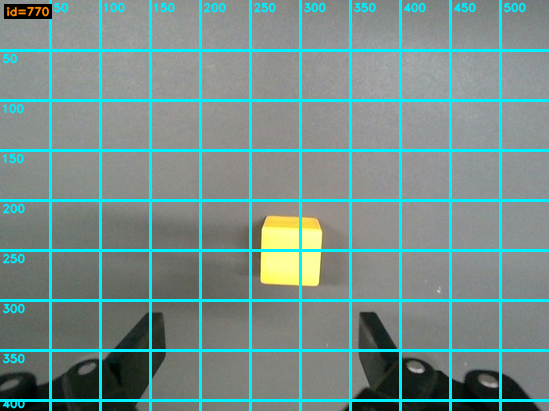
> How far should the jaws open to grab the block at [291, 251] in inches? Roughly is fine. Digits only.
2
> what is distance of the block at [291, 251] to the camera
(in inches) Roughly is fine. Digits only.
11
